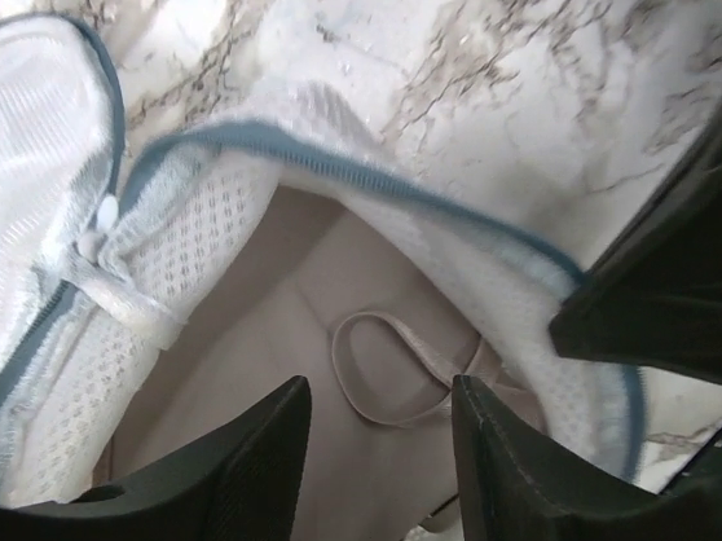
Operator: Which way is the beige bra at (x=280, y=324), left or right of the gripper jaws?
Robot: left
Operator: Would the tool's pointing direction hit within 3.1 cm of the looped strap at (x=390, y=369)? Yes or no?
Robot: no
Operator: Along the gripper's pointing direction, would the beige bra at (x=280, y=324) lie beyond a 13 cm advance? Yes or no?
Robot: no
